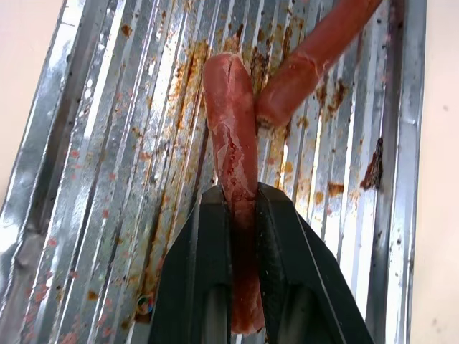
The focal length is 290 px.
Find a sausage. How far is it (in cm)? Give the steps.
Location: (297, 78)
Endpoints: (299, 44), (328, 67)
Size in pixels = sqrt((328 - 299)^2 + (67 - 44)^2) = 37 px
Real size ≈ 1.4 cm
Distance from the camera = focal length * real size / size in pixels = 290 * 1.4 / 37 = 11.0 cm
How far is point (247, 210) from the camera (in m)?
0.087
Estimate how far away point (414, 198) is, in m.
0.106
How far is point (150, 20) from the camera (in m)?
0.117
